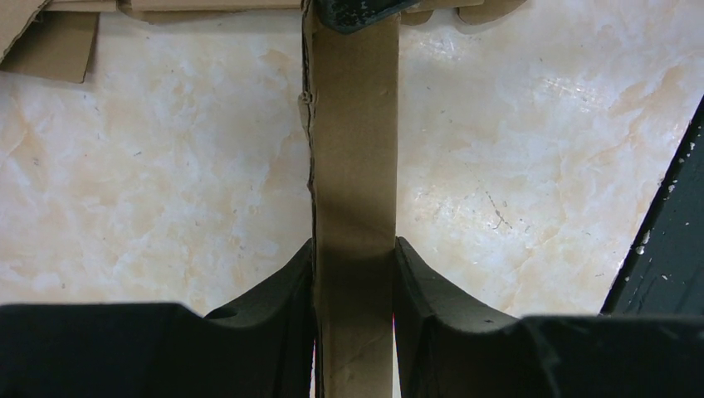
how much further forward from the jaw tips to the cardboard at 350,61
2.8 cm
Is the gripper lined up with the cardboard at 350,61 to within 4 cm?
No
